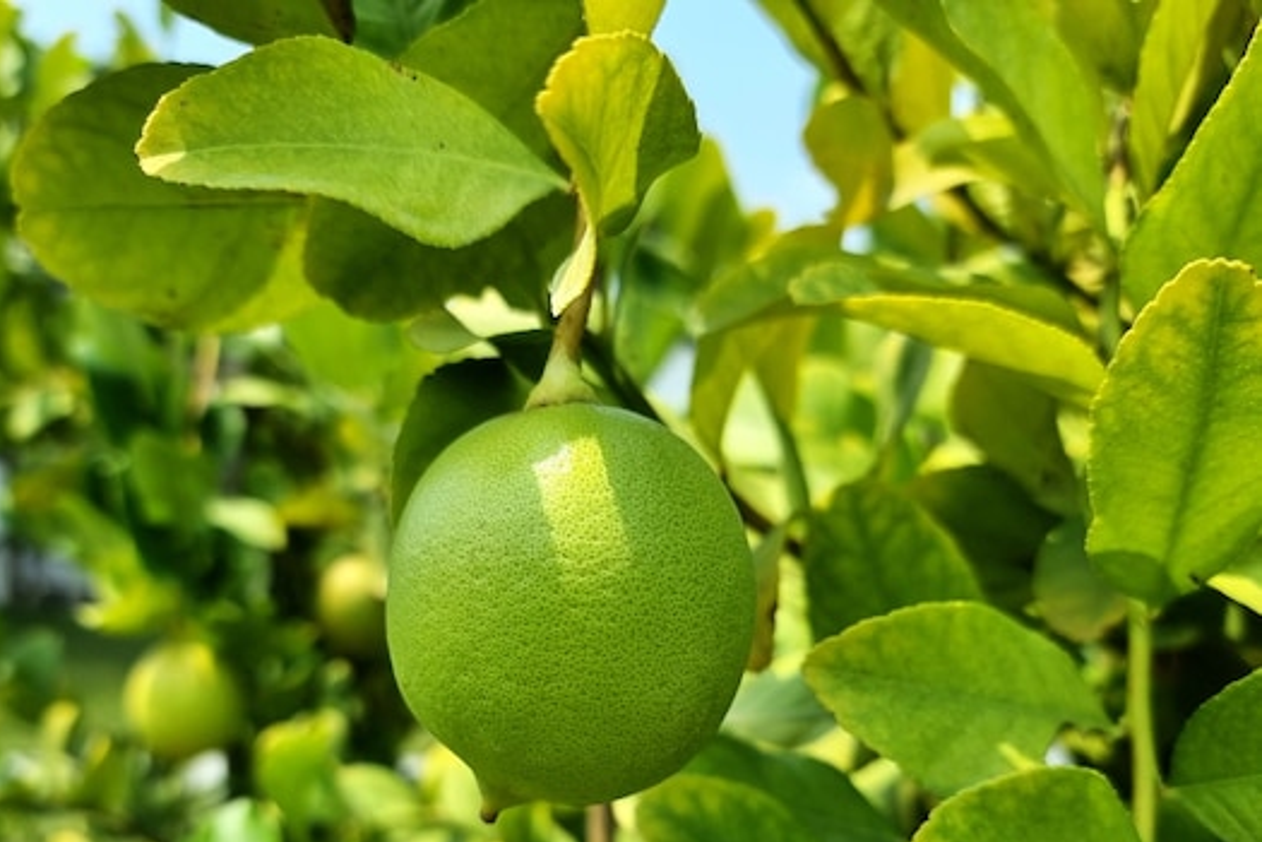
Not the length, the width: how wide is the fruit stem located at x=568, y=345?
about 0.005 metres
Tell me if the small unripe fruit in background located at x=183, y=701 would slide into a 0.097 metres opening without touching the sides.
yes
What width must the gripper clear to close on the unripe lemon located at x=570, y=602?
about 0.059 metres
